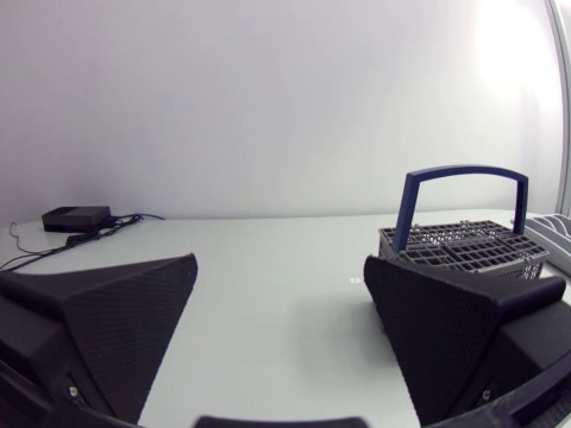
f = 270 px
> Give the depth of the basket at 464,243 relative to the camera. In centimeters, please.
The estimated depth of the basket at 464,243 from the camera is 28.4 cm.
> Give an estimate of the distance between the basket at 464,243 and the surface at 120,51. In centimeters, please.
The Euclidean distance from the basket at 464,243 to the surface at 120,51 measures 97.6 cm.
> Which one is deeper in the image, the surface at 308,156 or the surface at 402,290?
Between the surface at 402,290 and the surface at 308,156, the one lying at greater depth is the surface at 308,156.
